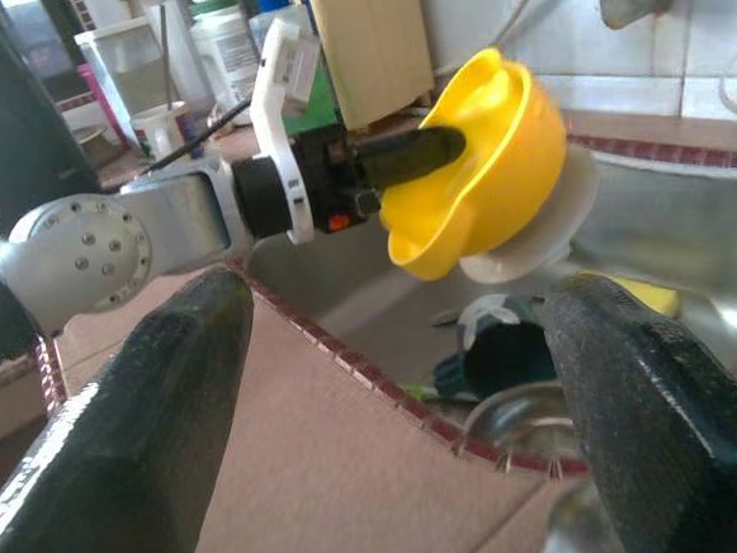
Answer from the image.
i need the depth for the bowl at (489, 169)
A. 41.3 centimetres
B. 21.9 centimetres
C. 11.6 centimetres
B. 21.9 centimetres
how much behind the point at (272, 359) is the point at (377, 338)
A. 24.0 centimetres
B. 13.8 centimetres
A. 24.0 centimetres
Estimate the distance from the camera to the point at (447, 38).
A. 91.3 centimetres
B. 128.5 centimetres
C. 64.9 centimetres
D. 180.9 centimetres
C. 64.9 centimetres
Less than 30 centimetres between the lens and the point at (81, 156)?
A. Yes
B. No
B. No
